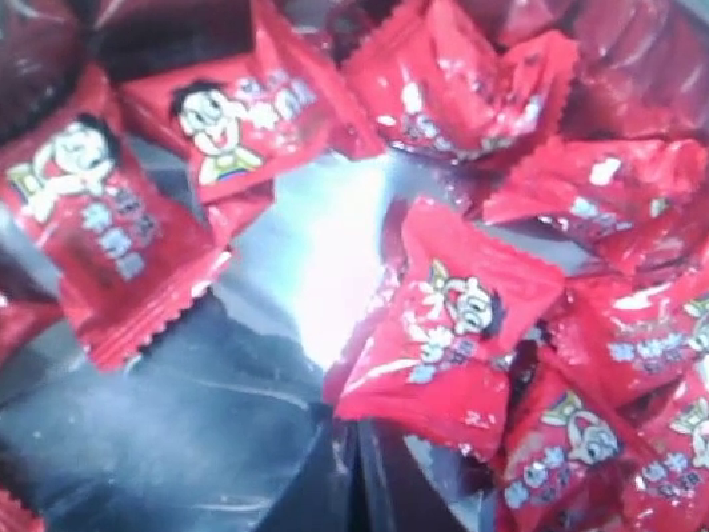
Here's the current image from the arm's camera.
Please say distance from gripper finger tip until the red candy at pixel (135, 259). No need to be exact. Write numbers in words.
two inches
